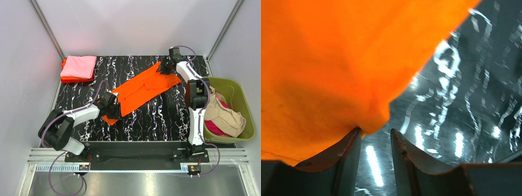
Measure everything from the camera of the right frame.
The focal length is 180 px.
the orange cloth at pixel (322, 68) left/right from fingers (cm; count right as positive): -3
